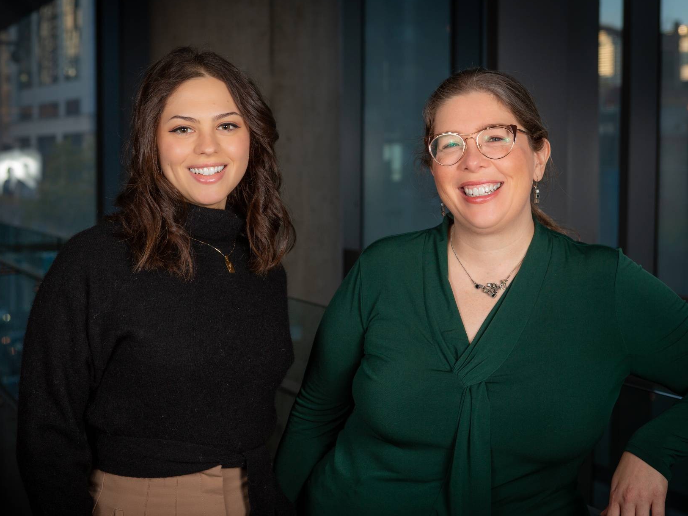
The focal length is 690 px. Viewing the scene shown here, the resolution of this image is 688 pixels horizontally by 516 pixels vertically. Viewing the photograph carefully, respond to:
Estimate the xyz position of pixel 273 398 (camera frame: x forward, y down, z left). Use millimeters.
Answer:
(1837, 373, 188)

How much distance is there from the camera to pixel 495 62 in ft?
10.4

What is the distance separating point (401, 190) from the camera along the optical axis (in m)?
5.70

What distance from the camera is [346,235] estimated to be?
17.8 feet

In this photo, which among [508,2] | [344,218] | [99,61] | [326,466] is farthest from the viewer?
[344,218]

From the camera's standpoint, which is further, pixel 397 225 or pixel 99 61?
pixel 397 225

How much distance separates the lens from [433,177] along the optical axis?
1929mm

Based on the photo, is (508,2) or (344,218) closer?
(508,2)

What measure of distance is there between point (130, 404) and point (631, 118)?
289 centimetres

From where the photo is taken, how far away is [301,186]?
5.34 m

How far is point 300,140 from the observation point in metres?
5.29

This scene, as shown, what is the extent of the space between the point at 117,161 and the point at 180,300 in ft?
10.0

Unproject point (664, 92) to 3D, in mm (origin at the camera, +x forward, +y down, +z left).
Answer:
(3803, -905, -1751)

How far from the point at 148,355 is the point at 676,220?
3333 mm

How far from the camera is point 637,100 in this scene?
3493 mm

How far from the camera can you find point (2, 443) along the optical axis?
4.14 metres

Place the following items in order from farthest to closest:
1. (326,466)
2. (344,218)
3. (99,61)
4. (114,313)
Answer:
(344,218) > (99,61) > (326,466) > (114,313)

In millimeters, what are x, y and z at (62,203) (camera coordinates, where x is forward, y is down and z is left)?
(4648, -366, 1887)

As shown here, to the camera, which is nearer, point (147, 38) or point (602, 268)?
point (602, 268)

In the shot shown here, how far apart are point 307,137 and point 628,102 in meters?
2.48

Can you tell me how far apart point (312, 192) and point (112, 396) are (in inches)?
153

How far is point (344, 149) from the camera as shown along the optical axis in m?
5.33

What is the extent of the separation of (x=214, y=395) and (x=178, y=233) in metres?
0.41
